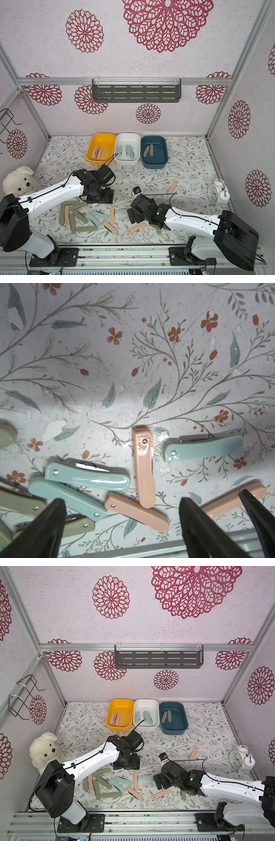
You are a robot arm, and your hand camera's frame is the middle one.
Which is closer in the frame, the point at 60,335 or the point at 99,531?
the point at 60,335

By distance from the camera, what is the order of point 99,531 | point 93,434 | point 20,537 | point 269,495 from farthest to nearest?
point 269,495, point 99,531, point 93,434, point 20,537

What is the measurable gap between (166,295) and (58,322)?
0.329 ft

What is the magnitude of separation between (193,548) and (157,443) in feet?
0.369

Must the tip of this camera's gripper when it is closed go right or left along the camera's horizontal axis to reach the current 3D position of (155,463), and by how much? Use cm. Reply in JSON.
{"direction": "right", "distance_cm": 2.8}

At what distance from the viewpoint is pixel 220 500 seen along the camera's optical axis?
229 millimetres

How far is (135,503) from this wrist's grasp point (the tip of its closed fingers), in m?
0.120

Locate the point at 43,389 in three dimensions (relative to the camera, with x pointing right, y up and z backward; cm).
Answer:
(-9.4, 2.9, -14.6)

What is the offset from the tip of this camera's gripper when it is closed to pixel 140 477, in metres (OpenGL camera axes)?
(0.010, -0.014, -0.089)

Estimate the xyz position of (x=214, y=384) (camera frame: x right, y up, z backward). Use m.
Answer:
(0.084, 0.037, -0.176)

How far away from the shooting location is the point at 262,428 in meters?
0.205

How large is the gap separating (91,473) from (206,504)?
17.1 cm

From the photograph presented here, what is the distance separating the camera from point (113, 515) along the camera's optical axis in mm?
206

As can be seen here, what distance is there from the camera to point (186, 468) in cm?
20.4

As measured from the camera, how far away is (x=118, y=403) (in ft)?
0.536

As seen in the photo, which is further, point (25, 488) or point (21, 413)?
point (25, 488)

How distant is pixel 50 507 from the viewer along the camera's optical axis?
82 millimetres

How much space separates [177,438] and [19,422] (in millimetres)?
174

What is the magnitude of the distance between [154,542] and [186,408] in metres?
0.196

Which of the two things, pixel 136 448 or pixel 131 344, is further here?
pixel 136 448

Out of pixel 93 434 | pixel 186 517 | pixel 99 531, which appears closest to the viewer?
pixel 186 517

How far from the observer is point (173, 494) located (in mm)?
212

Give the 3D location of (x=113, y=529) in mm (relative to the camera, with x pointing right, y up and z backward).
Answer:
(-34, -143, -215)

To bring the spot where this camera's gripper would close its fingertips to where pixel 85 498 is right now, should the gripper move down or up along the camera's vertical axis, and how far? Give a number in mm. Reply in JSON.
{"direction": "down", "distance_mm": 41}

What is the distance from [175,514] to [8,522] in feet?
0.723

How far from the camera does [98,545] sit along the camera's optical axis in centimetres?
21.8

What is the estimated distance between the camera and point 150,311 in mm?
143
